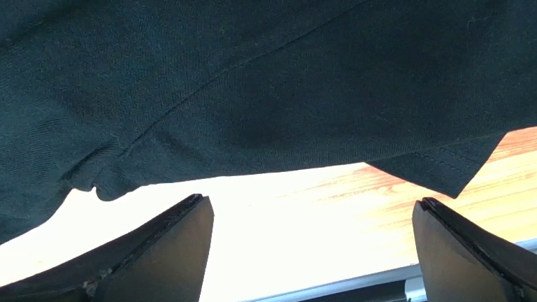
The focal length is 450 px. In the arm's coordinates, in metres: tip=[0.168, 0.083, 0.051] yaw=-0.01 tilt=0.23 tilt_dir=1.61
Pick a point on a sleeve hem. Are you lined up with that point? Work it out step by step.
Sleeve hem: pixel (458, 171)
Going straight down, the gripper lands at: (311, 163)
Error right in the image ≈ 0.061 m
Error up in the image ≈ -0.016 m
Image right, in the arm's axes = (cos(yaw), sin(yaw)) = (cos(-0.01), sin(-0.01)) = (1.000, -0.010)
Image up, in the arm's axes = (-sin(yaw), cos(yaw)) = (0.010, 1.000)
Move = error right × image right + error up × image up = 0.061 × (1.000, -0.010) + (-0.016) × (0.010, 1.000) = (0.061, -0.017) m
New position = tip + move = (0.168, 0.083) + (0.061, -0.017) = (0.229, 0.066) m
Distance to move = √(0.061² + (-0.017)²) = 0.063 m
Lined up (within 0.02 m)? 0.063 ≥ 0.02, so no
